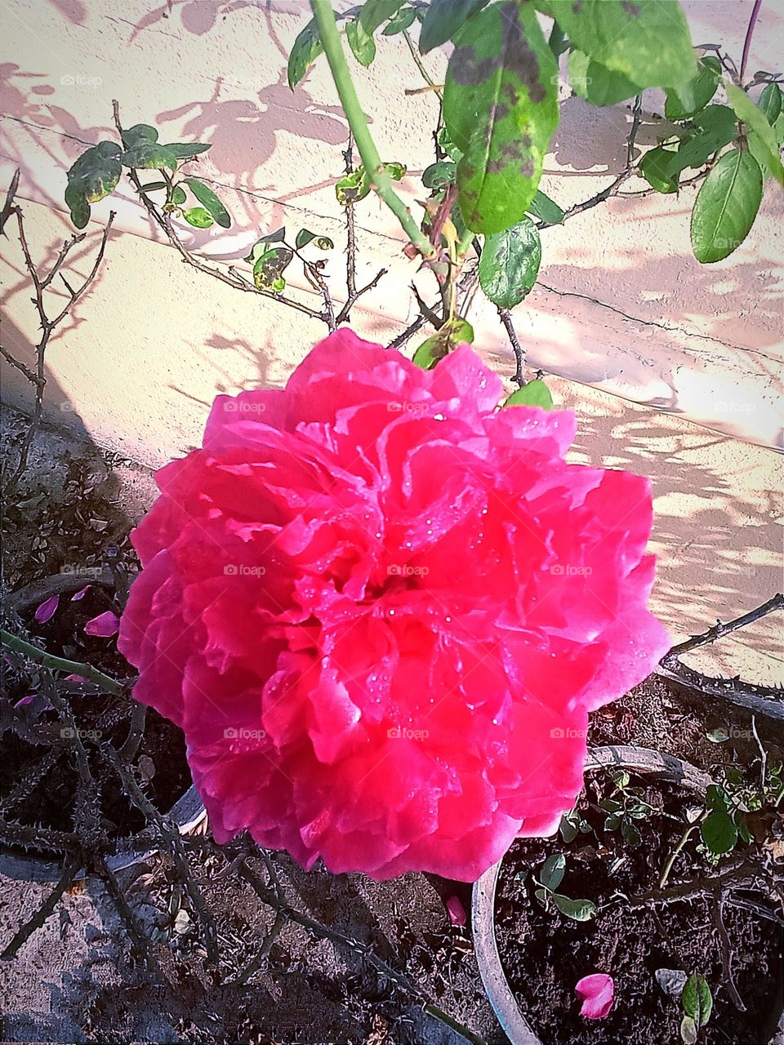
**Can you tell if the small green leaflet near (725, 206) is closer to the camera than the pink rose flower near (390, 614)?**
no

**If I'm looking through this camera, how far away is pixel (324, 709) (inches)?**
7.4 inches

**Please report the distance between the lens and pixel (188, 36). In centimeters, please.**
29.8 centimeters

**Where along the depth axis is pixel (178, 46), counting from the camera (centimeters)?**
30.2 centimeters

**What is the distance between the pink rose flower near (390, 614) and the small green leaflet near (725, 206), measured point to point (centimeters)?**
15.0 centimeters

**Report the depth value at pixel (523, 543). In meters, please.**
0.182 meters

